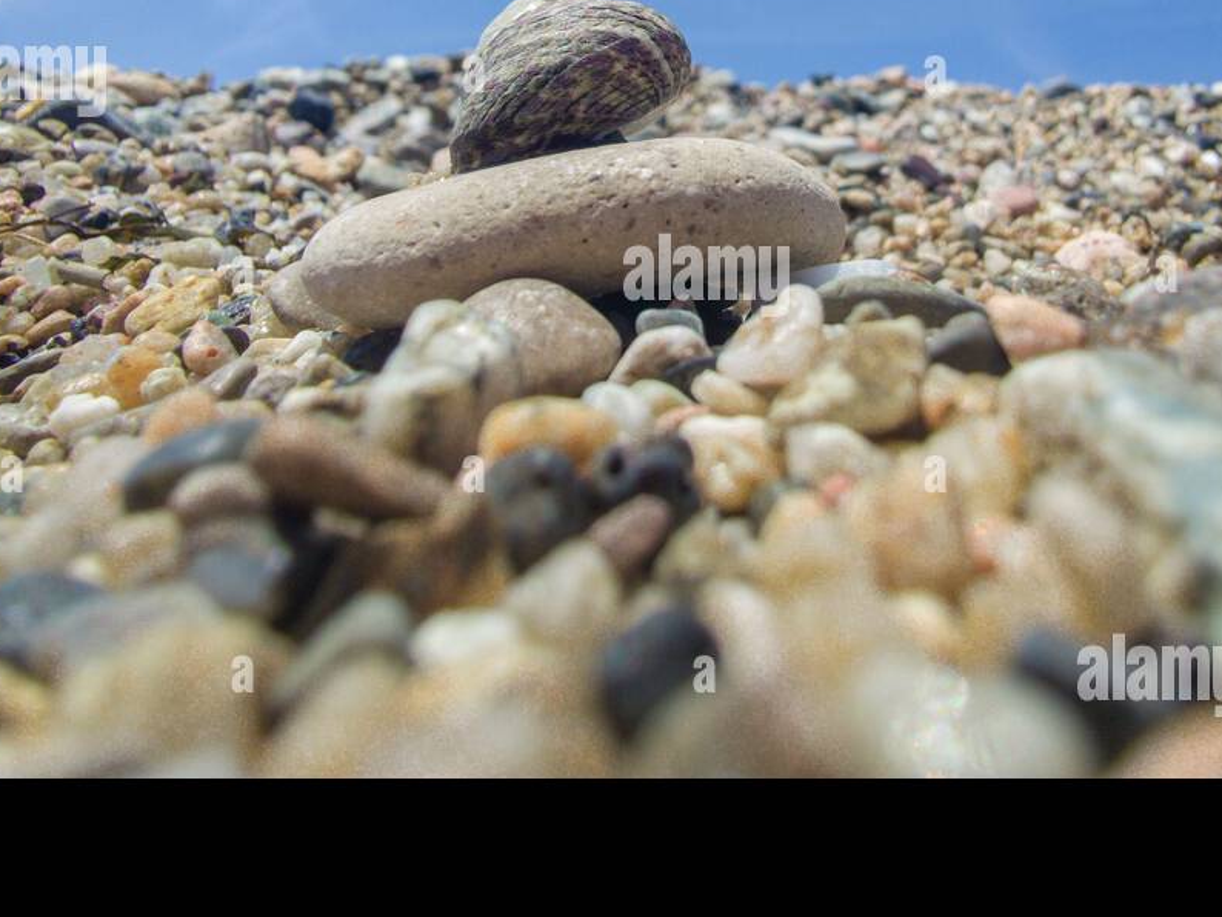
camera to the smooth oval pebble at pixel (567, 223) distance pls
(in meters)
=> Its depth is about 0.091 m.
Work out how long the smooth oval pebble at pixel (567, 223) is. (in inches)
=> My estimate is 1.8 in.
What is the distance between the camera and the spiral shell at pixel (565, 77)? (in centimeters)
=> The depth is 9.9 cm.
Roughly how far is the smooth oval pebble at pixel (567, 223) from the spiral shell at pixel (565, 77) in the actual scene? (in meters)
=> Somewhere around 0.017 m.
